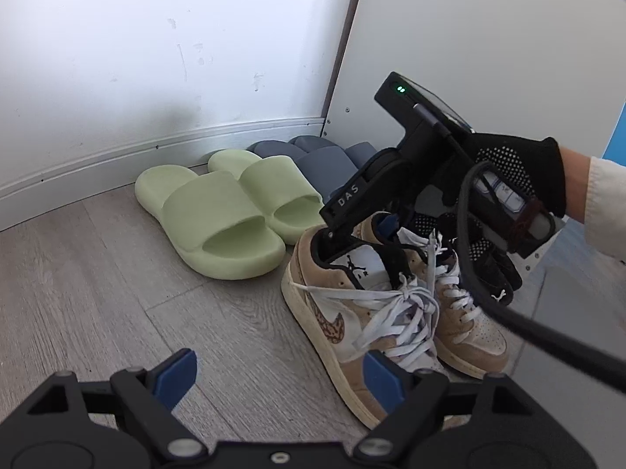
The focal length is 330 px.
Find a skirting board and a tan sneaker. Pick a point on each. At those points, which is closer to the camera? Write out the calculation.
Skirting board: at (19, 201), depth ≈ 33.7 cm
Tan sneaker: at (345, 302), depth ≈ 27.0 cm
Depths: 27.0 < 33.7
Closer to the camera: tan sneaker
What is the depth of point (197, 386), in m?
0.266
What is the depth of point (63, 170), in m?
0.367
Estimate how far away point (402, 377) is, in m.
0.100
